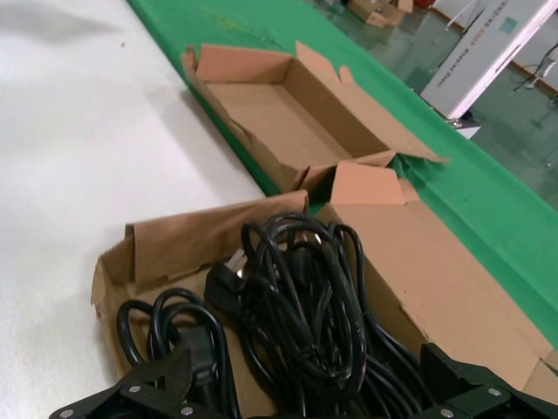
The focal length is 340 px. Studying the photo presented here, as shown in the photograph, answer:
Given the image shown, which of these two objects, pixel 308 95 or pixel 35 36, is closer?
pixel 35 36

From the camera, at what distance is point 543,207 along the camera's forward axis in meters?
0.66

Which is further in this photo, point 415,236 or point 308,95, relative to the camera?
point 308,95

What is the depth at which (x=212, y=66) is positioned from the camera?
0.48m

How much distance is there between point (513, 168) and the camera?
3018mm

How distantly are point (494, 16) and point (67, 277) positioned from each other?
8.430 ft

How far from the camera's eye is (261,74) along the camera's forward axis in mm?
543

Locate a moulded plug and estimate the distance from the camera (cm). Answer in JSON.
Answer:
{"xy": [225, 284], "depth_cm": 26.1}

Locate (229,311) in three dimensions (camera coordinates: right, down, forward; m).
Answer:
(-0.039, 0.075, 0.257)

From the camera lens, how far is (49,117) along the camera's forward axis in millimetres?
350

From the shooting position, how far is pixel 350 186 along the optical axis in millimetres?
391

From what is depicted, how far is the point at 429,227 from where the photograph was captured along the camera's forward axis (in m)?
0.46

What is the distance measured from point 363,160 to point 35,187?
0.34m

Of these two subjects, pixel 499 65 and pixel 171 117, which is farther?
pixel 499 65

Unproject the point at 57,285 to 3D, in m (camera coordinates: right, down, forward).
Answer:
(-0.163, 0.054, 0.247)

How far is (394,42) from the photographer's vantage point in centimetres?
429.4

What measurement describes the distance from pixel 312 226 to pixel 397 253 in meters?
0.15

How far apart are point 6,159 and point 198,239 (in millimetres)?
193
